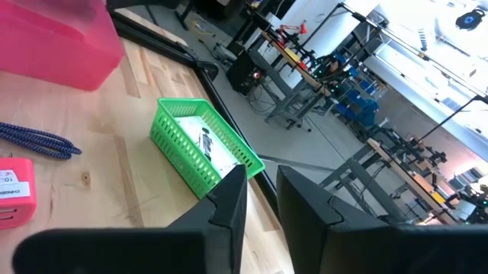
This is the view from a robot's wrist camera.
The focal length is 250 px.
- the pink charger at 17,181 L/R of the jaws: Left.
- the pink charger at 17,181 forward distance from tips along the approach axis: 5 centimetres.
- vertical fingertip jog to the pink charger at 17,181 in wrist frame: Down 4 centimetres.
